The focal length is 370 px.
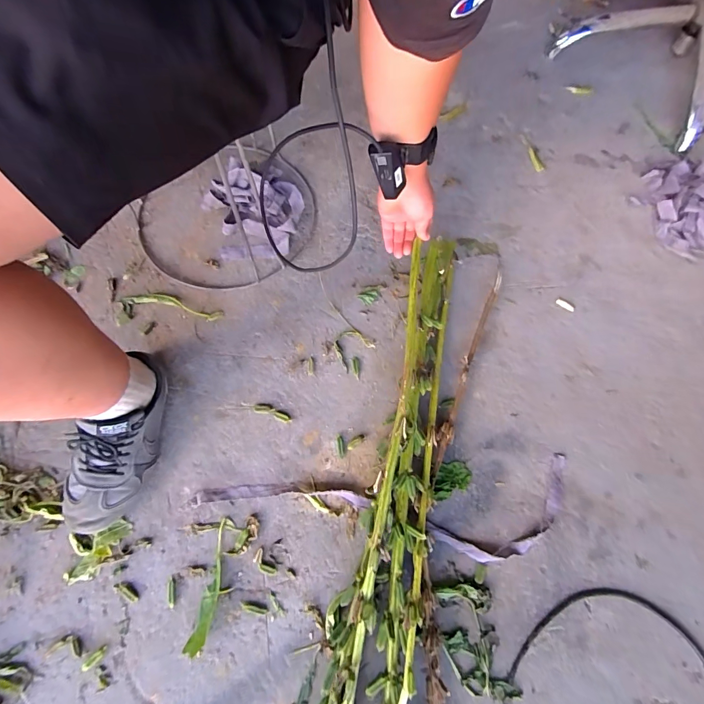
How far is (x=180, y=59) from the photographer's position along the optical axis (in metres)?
0.216

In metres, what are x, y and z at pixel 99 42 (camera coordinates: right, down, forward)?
(-0.124, -0.152, 0.184)

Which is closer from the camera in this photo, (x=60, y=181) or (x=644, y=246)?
(x=60, y=181)

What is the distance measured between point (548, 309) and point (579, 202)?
0.262 metres

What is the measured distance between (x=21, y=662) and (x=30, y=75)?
673 millimetres

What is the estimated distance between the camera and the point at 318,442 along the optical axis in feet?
1.970

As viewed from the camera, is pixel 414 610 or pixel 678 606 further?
pixel 678 606

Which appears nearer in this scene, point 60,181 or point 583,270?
point 60,181

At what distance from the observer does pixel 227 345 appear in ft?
2.129

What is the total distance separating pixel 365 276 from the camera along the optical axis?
0.704 metres

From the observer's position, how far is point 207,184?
2.494 feet

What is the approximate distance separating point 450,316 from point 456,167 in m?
0.354

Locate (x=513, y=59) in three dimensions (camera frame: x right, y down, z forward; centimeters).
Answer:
(39.6, -72.0, 92.1)

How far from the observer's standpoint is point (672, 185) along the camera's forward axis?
0.762 metres

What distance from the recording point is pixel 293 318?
0.669 m

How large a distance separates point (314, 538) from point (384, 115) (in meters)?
0.566

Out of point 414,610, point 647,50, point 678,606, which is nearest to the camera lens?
point 414,610

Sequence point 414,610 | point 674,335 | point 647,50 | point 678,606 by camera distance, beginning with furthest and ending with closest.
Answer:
1. point 647,50
2. point 674,335
3. point 678,606
4. point 414,610

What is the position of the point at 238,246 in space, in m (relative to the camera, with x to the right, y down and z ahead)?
(-0.216, -0.202, 0.714)

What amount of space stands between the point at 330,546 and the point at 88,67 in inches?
22.60

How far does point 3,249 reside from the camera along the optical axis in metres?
0.218

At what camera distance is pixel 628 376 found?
2.136ft

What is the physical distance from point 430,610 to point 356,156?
2.706ft
